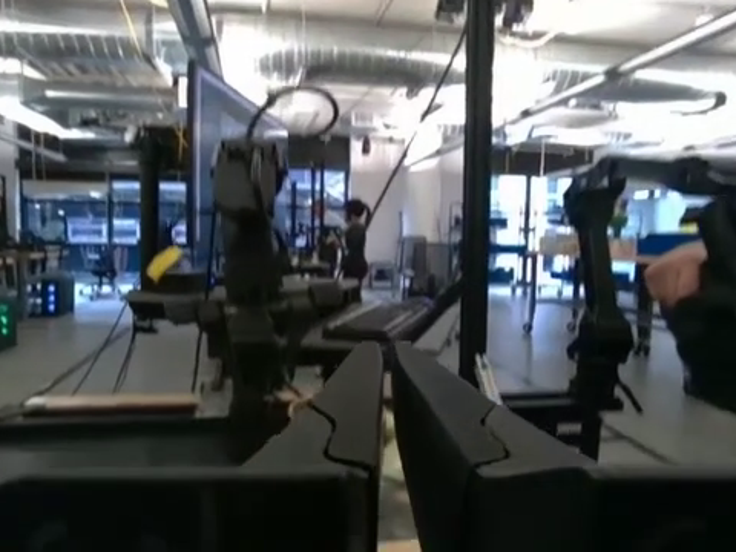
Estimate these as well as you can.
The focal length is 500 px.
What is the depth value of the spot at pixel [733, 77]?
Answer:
4.31 metres
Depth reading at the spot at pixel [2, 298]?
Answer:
3.69 metres
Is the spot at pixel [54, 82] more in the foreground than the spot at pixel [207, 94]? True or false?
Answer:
false
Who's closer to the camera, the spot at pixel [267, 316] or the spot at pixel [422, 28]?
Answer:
the spot at pixel [267, 316]
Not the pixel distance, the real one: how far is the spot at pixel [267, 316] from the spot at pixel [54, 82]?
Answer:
4.90 metres
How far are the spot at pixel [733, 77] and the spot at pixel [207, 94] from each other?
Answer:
4.89 metres
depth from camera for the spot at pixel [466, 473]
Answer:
0.06 metres
